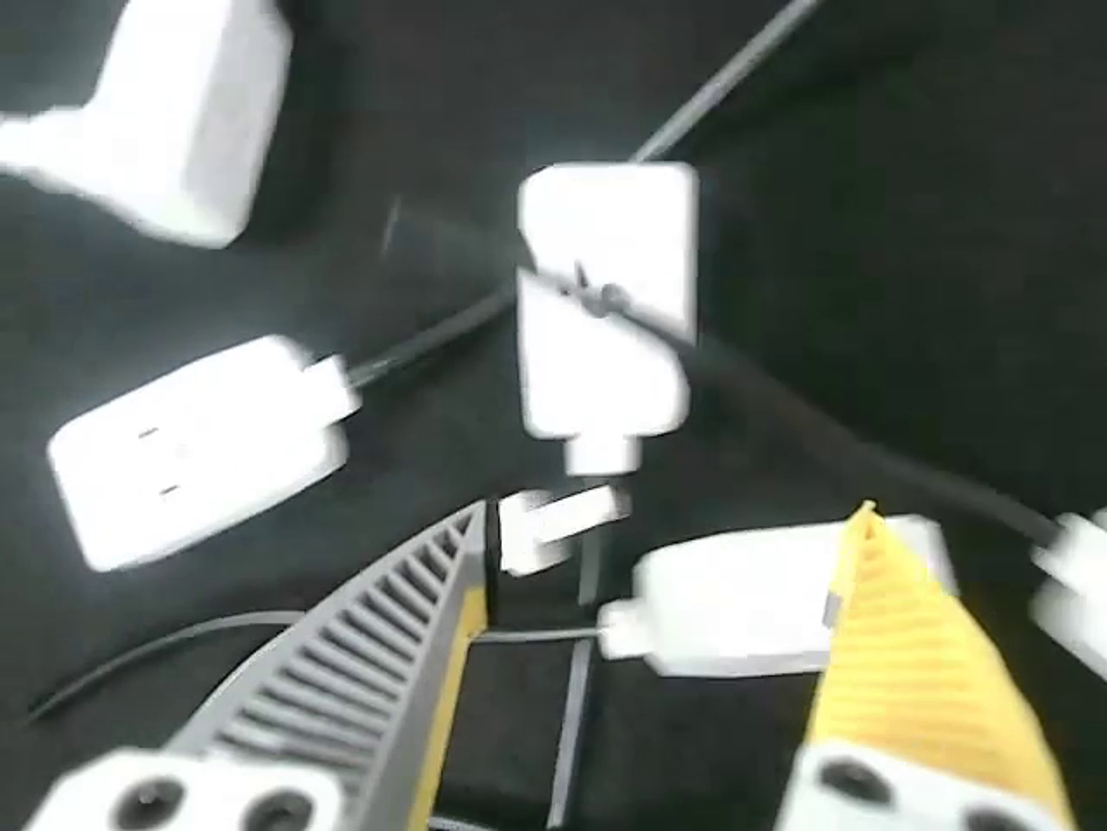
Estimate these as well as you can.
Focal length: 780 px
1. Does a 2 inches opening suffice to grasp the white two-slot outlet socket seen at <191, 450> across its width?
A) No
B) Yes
B
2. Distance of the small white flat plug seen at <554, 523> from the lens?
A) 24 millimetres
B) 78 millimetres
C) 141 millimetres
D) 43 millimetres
C
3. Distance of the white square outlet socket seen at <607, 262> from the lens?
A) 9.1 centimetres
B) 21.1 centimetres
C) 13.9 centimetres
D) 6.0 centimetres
C
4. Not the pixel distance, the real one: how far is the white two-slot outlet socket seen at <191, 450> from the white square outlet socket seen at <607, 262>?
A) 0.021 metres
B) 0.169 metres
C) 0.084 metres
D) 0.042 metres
C
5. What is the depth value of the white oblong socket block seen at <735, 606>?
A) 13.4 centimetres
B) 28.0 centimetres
A
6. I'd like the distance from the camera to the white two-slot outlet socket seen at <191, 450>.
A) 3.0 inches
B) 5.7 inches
B
